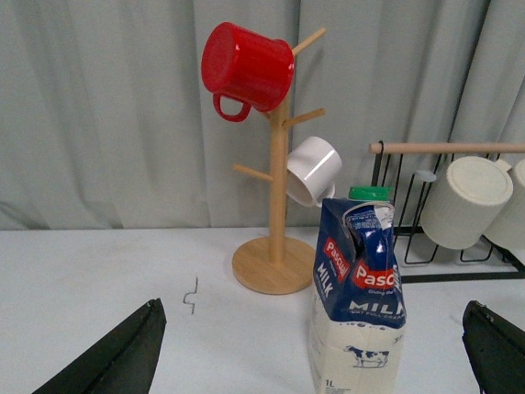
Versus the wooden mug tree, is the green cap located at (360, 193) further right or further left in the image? Right.
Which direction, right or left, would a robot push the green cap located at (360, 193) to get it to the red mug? Left.
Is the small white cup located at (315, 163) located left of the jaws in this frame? No.
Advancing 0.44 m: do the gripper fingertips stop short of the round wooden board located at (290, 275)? No.
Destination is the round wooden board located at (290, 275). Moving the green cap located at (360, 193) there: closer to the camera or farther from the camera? Farther.
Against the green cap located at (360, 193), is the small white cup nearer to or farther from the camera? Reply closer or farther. Farther.
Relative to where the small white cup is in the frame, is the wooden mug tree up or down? Down.
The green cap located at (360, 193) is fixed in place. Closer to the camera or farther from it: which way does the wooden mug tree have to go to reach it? Closer.
